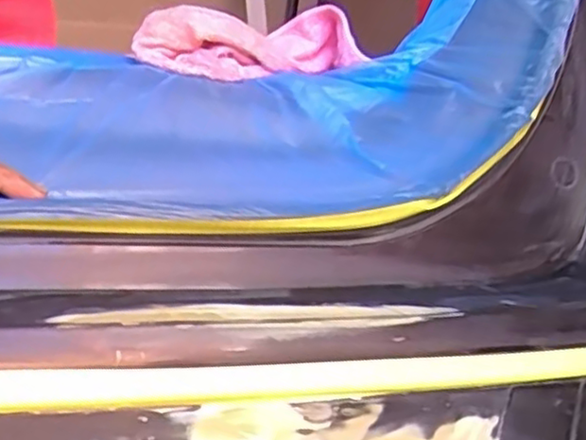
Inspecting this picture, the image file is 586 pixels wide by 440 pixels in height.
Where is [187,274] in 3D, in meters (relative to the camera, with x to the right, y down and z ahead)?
(-0.073, 0.038, 0.455)

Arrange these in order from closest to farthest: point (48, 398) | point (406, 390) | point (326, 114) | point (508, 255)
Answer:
point (48, 398) → point (406, 390) → point (508, 255) → point (326, 114)

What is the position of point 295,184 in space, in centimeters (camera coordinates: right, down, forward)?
(0.0, -2.9, 55.7)

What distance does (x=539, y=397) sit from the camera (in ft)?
1.627

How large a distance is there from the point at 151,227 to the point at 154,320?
9.1cm

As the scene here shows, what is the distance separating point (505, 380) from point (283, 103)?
0.340m

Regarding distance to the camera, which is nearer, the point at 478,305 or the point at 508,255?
the point at 478,305

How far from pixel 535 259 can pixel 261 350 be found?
11.79 inches

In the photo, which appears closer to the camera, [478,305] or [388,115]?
[478,305]

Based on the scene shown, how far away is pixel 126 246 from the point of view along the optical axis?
45.5cm

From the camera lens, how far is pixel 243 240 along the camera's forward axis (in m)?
0.491

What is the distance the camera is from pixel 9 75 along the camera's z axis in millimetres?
575

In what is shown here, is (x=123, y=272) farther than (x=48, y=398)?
Yes

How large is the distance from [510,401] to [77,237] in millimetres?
313

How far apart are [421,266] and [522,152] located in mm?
151

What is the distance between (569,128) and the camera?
651 millimetres

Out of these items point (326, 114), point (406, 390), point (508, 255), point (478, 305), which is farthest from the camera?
point (326, 114)

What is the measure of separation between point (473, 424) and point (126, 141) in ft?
1.112

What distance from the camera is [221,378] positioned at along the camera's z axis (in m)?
0.384

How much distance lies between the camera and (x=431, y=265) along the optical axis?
55.2 cm

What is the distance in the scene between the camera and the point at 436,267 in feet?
1.817

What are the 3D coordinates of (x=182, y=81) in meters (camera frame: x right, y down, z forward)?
(-0.108, -0.135, 0.650)

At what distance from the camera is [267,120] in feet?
2.159
